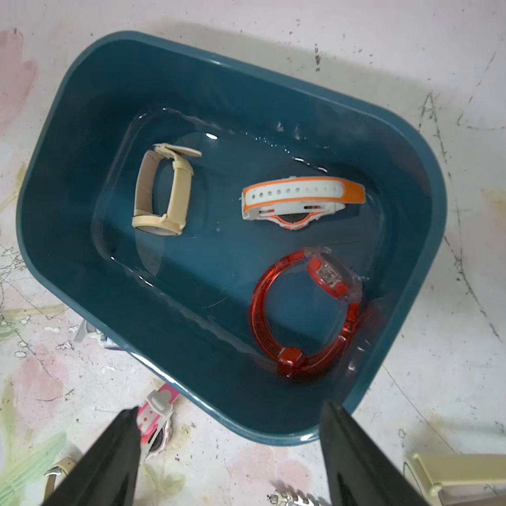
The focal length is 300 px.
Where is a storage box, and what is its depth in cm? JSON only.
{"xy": [58, 186], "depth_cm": 22.9}
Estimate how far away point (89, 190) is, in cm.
25.3
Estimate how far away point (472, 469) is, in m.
0.155
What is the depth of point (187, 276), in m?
0.234
